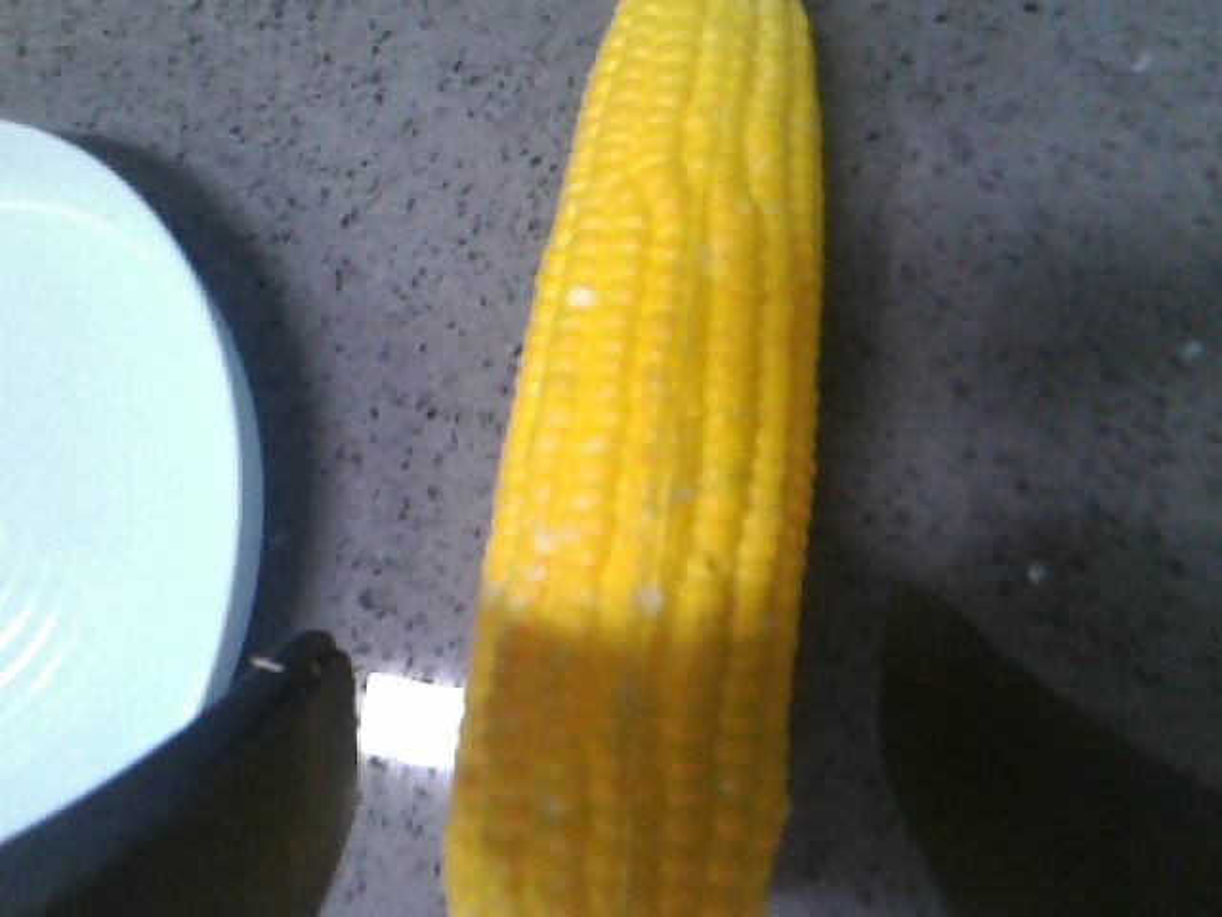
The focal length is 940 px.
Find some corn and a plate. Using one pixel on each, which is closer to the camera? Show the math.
Corn: pixel (621, 772), depth ≈ 12.3 cm
Plate: pixel (128, 444), depth ≈ 20.6 cm
Compare the depths: 12.3 < 20.6
Closer to the camera: corn
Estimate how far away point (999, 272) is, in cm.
16.7
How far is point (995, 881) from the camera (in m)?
0.090
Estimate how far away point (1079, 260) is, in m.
0.164
